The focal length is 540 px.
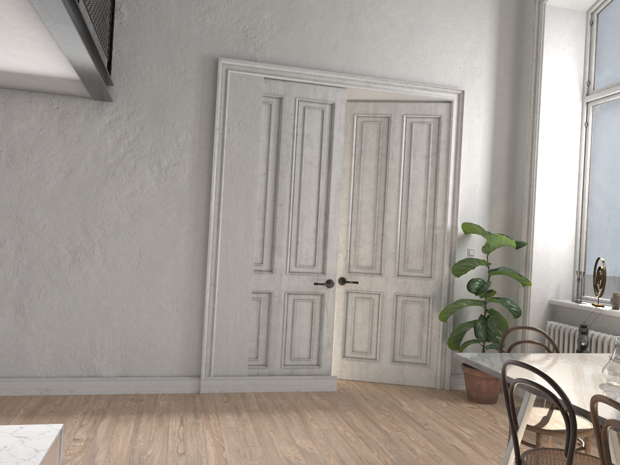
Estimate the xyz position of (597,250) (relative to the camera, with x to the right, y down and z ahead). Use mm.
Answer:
(2652, 127, 4945)

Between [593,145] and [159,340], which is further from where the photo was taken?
[593,145]

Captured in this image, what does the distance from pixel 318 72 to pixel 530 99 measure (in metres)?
2.06

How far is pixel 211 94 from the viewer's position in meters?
4.71

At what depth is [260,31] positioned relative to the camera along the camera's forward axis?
15.8ft

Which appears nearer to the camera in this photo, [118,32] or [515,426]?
[515,426]

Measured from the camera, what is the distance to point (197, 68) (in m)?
4.68

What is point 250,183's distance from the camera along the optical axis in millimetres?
4791

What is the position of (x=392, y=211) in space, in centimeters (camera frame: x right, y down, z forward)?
(82, -25, 534)

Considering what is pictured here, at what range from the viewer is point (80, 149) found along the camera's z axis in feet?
14.6

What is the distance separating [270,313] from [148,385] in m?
1.21

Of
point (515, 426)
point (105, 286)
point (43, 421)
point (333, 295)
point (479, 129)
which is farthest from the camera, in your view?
point (479, 129)

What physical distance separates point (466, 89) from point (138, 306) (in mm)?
3703

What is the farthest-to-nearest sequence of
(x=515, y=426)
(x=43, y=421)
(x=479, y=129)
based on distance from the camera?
(x=479, y=129) → (x=43, y=421) → (x=515, y=426)

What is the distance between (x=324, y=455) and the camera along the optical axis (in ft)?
11.3

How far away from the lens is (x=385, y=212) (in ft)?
17.5

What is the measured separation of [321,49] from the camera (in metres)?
4.94

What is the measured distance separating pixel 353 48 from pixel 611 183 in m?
2.65

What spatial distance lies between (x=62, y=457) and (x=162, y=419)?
0.85m

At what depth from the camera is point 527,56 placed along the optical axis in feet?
17.4

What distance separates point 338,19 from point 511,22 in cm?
182

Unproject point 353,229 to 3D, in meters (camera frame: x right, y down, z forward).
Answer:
(0.44, -0.07, 5.42)
